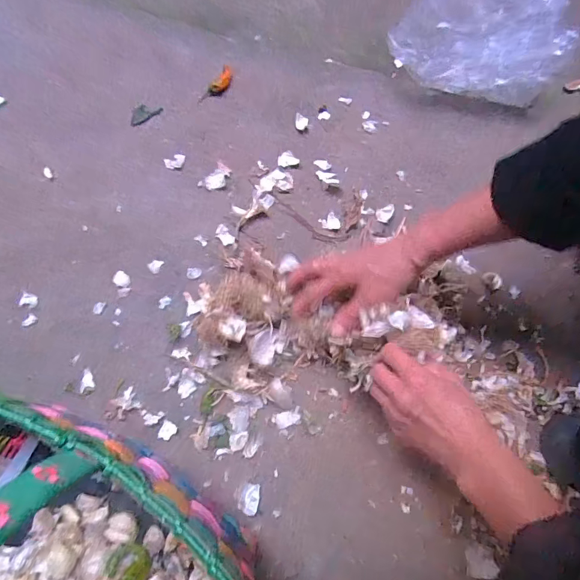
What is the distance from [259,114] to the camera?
61.0 cm

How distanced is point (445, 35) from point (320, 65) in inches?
7.48

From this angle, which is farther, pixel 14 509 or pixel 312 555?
pixel 312 555

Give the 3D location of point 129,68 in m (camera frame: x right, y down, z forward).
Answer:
(-0.246, -0.339, 0.640)

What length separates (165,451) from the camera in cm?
46.4

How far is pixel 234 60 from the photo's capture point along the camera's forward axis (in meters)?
0.644

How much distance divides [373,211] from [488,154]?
19.5 centimetres

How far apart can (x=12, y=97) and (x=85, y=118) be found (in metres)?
0.112

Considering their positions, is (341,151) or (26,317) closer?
(26,317)

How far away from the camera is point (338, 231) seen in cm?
56.0

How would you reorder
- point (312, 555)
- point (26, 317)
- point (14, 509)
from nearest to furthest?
1. point (14, 509)
2. point (312, 555)
3. point (26, 317)

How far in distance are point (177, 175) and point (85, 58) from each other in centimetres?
25.7

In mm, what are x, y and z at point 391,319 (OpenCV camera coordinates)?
(99, 29, 398)

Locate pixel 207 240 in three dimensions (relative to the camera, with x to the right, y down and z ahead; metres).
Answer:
(-0.111, -0.066, 0.553)

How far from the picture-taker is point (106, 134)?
0.605 m

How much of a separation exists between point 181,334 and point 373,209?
30.7cm

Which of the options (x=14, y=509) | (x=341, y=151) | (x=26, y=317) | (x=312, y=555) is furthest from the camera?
(x=341, y=151)

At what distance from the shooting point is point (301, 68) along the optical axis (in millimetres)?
651

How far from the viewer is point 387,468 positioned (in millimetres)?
467

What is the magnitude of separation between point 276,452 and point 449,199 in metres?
0.405

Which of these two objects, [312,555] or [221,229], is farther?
[221,229]

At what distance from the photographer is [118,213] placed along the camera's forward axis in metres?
0.569

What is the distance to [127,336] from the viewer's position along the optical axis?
1.668 feet
